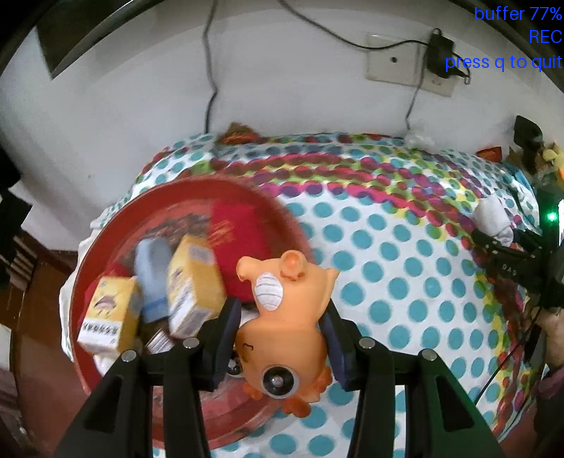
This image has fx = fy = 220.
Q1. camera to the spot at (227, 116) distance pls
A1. 333mm.

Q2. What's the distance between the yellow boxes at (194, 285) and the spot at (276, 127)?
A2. 317mm.

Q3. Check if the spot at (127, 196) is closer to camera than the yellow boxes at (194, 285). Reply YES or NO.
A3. NO.

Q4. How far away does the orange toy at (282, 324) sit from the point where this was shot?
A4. 96mm.

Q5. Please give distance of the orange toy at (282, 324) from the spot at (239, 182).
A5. 193mm.

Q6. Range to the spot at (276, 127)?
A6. 350mm.

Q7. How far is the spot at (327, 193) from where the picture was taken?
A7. 271mm.

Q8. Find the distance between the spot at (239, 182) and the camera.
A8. 248mm.

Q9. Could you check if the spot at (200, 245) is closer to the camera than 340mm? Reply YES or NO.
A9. YES.

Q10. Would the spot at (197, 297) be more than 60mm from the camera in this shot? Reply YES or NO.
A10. YES.

